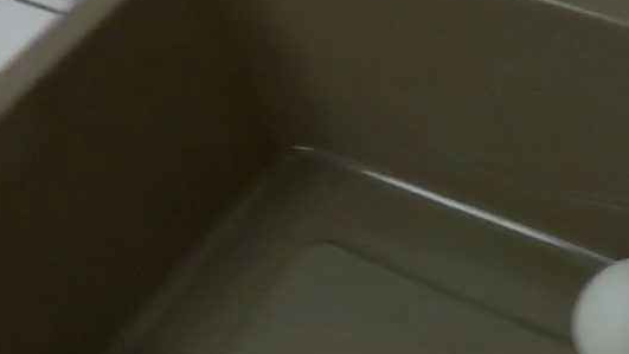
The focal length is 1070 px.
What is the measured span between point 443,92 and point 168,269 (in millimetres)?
123

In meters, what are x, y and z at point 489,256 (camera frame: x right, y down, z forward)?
(0.063, 0.028, 0.387)

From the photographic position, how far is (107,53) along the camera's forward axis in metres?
0.365

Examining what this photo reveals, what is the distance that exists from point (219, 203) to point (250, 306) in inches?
1.96

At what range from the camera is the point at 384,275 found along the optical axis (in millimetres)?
392

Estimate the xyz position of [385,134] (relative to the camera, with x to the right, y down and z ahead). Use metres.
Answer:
(0.027, -0.016, 0.412)

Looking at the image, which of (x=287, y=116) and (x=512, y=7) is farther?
(x=287, y=116)

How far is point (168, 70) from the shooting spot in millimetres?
388

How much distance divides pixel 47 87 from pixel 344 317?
123 millimetres

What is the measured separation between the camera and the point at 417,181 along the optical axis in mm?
418

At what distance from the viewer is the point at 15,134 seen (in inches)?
13.58

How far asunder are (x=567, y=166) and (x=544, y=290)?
0.146 feet

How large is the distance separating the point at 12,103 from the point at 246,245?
0.109 m

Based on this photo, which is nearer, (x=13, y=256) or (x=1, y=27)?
(x=13, y=256)

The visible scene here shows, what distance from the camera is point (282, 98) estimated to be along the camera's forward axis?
1.396ft

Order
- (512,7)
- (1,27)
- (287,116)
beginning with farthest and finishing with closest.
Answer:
(1,27) > (287,116) > (512,7)

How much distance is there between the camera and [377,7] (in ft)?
1.222

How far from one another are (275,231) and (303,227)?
1.1 cm

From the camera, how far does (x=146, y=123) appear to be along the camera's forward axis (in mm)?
387

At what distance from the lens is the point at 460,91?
376 millimetres

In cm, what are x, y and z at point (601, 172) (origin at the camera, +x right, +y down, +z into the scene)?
(9.8, -0.2, 36.1)

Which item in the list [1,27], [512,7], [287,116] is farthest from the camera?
[1,27]
